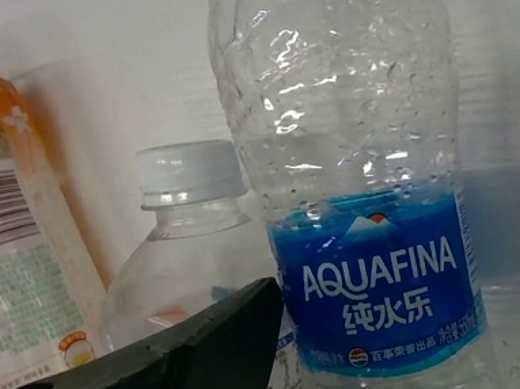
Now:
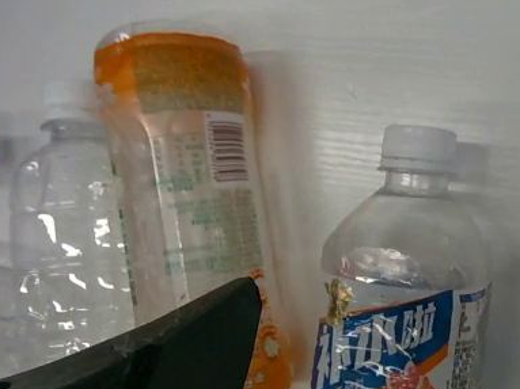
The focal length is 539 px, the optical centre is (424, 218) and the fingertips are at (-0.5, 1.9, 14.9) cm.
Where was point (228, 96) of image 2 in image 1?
out of view
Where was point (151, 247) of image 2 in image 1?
out of view
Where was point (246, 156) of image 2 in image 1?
[31, 205]
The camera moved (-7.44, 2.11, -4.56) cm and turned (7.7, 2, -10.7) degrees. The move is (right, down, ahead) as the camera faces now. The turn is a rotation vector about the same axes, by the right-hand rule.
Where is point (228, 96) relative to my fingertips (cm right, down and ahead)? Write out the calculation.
Match in image 1: out of view, so can't triangulate
Depth by eye ≈ 23.3 cm
Right of the camera = (x - centre x) × depth / focal length = (228 - 424) × 23.3 / 539 = -8.5 cm
Down from the camera = (y - centre y) × depth / focal length = (96 - 218) × 23.3 / 539 = -5.3 cm
Offset = (right, down, depth) - fingertips = (-8.5, -5.3, 23.3) - (-0.5, 1.9, 14.9) = (-8.0, -7.2, 8.4) cm
Is that point where the fingertips would close? no
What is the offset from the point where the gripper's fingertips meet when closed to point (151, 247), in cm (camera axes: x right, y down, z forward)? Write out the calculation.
Match in image 1: out of view, so can't triangulate
Depth by eye ≈ 22.0 cm
Right of the camera ≈ -11.3 cm
Down from the camera ≈ 1.2 cm
Offset = (right, down, depth) - fingertips = (-11.3, 1.2, 22.0) - (-0.5, 1.9, 14.9) = (-10.8, -0.7, 7.1) cm
Is that point where the fingertips would close? no
